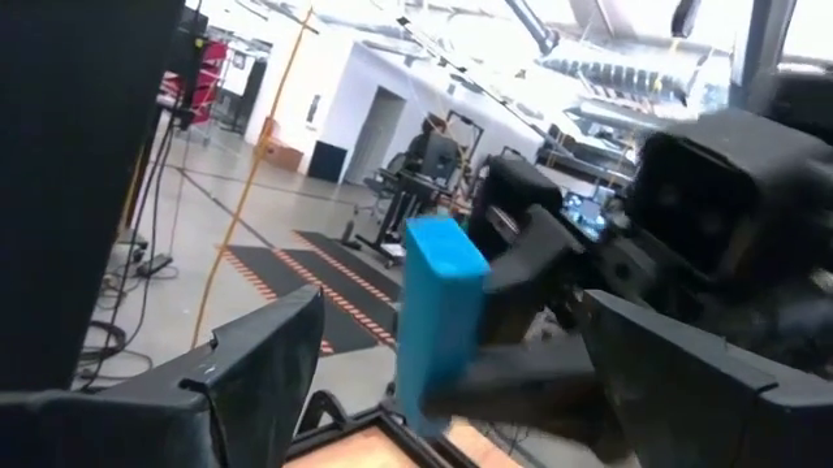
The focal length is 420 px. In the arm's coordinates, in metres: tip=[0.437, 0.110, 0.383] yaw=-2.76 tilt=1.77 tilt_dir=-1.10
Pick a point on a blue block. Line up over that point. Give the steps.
Blue block: pixel (447, 265)
Spot straight below the gripper: (458, 311)
Offset right in the picture ≈ -0.008 m
Offset up in the picture ≈ -0.006 m, ignoring height (the point only appears above the landing spot because of the viewpoint)
Picture right, in the arm's axes = (cos(yaw), sin(yaw)) = (cos(-2.76), sin(-2.76)) = (-0.928, -0.372)
Picture up, in the arm's axes = (-sin(yaw), cos(yaw)) = (0.372, -0.928)
Move = offset right × picture right + offset up × picture up = -0.008 × (-0.928, -0.372) + (-0.006) × (0.372, -0.928) = (0.005, 0.009) m
Target = tip + move = (0.437, 0.110) + (0.005, 0.009) = (0.442, 0.119) m
Length of the move = √(0.005² + 0.009²) = 0.010 m
Lined up before the move (within 0.02 m)? 0.010 < 0.02, so yes
